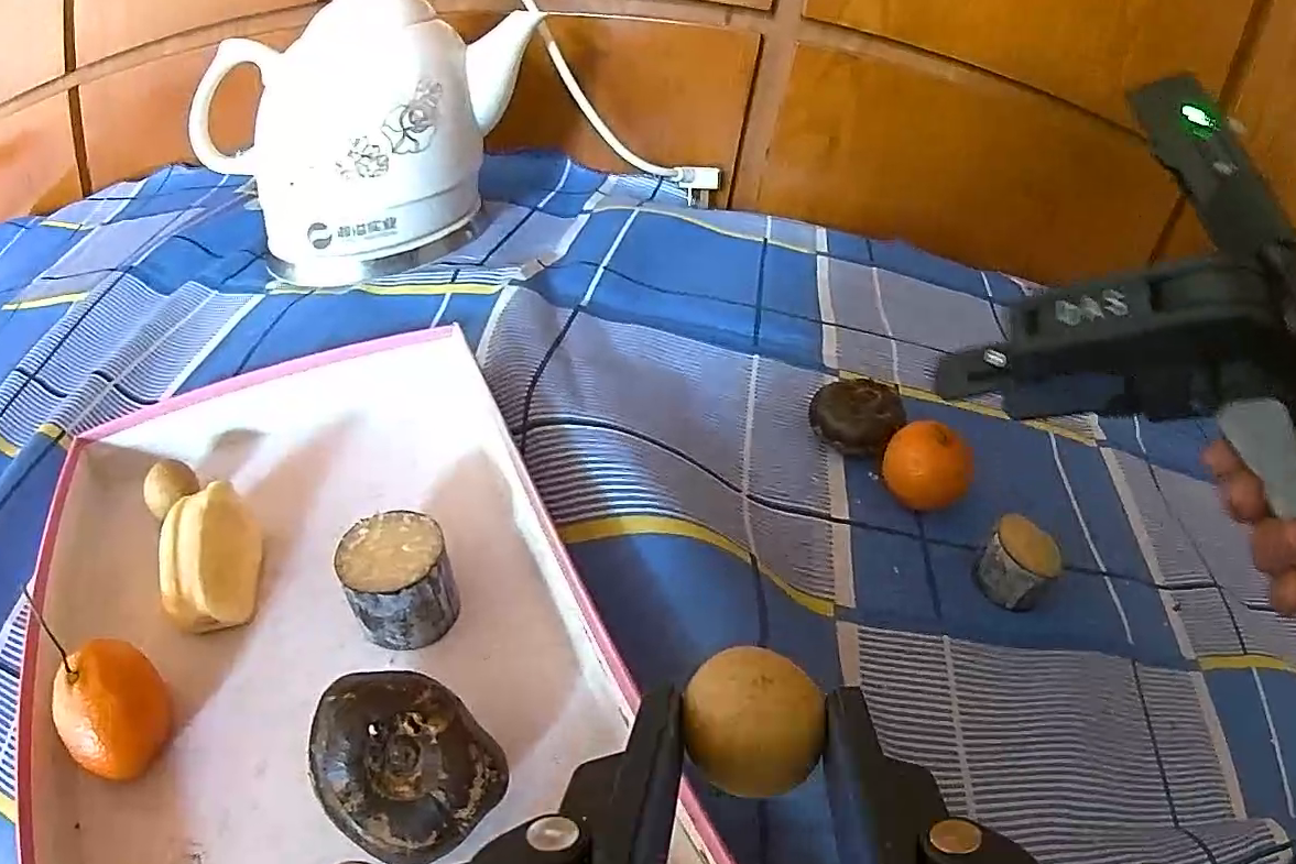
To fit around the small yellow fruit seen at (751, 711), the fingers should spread 24 millimeters.
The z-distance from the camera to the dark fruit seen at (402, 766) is 136 millimeters.
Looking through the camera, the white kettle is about 270 millimeters away.
